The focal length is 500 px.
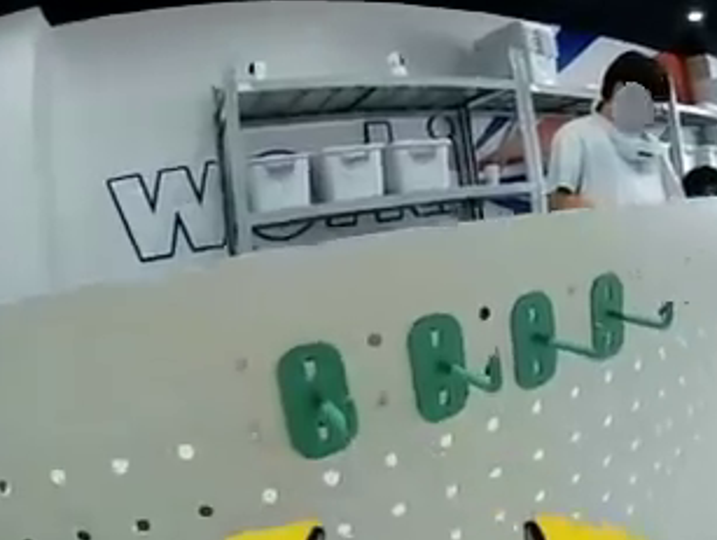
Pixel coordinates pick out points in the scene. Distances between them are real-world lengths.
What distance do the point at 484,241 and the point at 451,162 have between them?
288.7 centimetres

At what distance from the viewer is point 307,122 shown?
8.655 ft

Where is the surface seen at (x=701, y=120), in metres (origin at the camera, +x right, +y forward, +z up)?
(2.879, 3.333, 1.334)

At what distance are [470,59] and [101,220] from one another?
2430 mm

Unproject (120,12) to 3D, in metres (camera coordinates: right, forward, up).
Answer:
(-1.373, 2.276, 1.440)

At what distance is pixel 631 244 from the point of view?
23.5cm

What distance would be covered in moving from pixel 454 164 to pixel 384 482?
2937 mm

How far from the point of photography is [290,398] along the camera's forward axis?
175 millimetres

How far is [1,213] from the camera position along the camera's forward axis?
186.4cm

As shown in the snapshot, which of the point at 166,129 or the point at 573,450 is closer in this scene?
the point at 573,450

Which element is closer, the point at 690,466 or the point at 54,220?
the point at 690,466

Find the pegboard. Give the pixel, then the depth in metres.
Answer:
(78,471), 0.147 metres

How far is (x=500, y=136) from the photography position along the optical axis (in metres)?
3.07

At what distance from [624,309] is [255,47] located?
8.970ft

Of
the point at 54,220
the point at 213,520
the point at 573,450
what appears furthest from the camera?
the point at 54,220

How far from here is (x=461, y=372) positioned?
0.18m

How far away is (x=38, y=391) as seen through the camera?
0.468 feet

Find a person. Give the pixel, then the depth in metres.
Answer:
(608, 141), 1.483 metres

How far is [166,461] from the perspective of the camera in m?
0.16
